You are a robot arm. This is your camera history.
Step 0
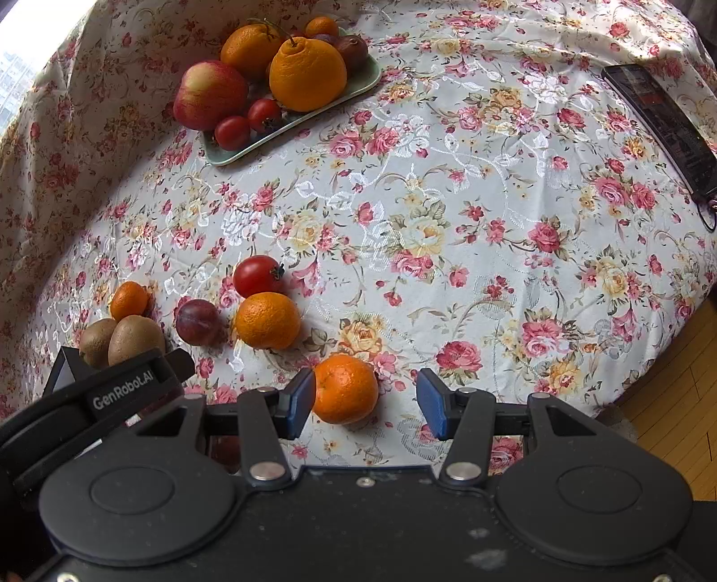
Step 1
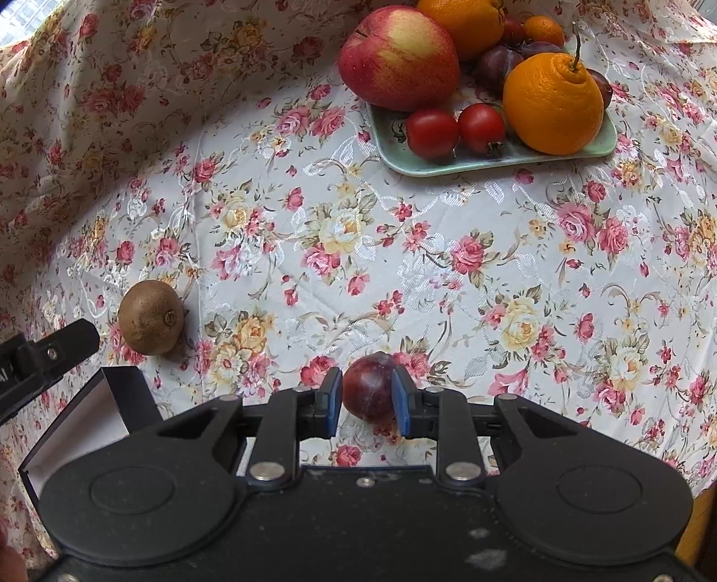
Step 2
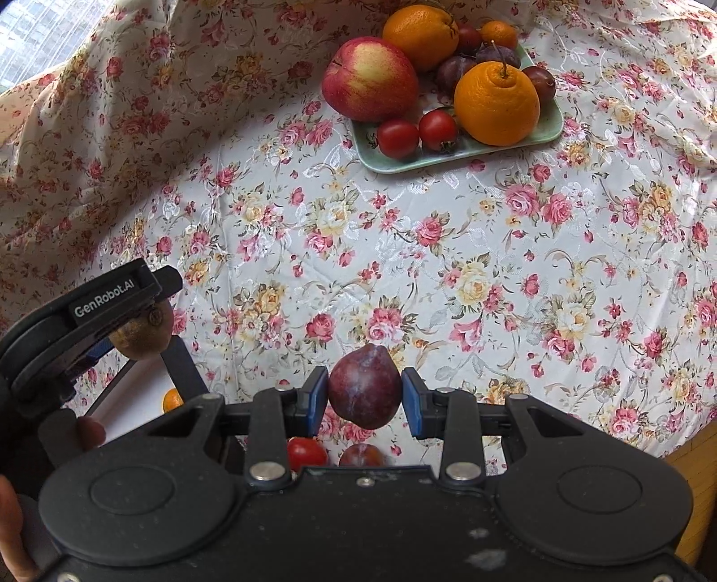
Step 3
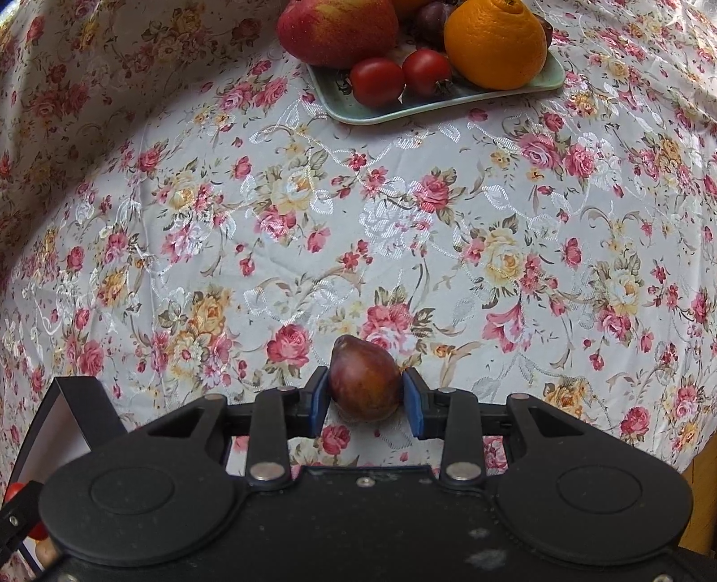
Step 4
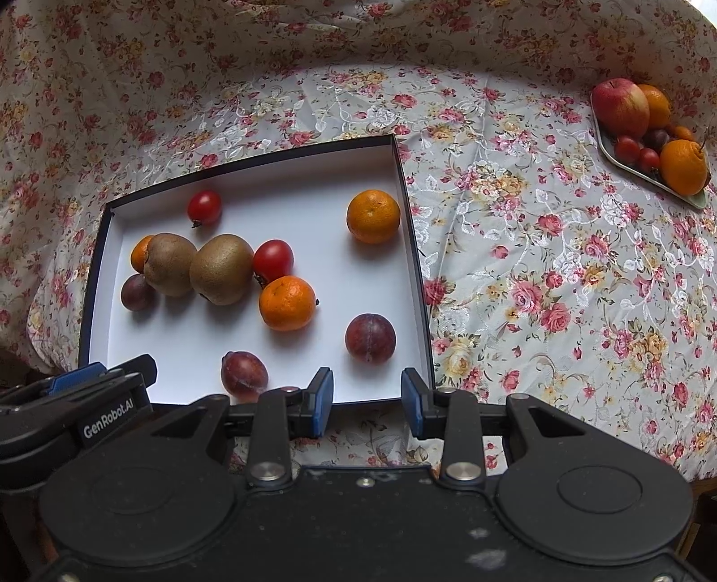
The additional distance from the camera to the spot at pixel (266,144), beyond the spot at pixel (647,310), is 9 centimeters.
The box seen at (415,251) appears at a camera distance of 23 centimeters.
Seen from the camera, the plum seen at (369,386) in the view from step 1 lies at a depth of 16 centimeters.
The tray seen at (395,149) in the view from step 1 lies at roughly 20 centimeters from the camera.
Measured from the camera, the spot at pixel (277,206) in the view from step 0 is 25 centimeters away.
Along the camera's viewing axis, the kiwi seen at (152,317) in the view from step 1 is 18 centimeters out.
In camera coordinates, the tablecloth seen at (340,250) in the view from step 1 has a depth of 20 centimeters.
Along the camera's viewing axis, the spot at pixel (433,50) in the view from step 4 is 34 centimeters out.
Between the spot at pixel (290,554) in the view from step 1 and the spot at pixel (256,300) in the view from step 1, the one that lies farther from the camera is the spot at pixel (256,300) in the view from step 1.
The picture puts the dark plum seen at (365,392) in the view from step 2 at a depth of 11 centimeters.
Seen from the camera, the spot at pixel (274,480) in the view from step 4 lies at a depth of 5 centimeters.
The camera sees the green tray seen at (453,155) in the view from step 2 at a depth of 24 centimeters.
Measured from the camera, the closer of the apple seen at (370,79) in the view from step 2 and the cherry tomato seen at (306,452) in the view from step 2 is the apple.
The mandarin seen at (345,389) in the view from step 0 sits 18 centimeters from the camera.
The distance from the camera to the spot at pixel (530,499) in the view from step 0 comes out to 4 centimeters.
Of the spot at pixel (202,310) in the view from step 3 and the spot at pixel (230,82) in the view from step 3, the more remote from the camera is the spot at pixel (230,82) in the view from step 3.
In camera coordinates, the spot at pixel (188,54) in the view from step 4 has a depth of 32 centimeters.
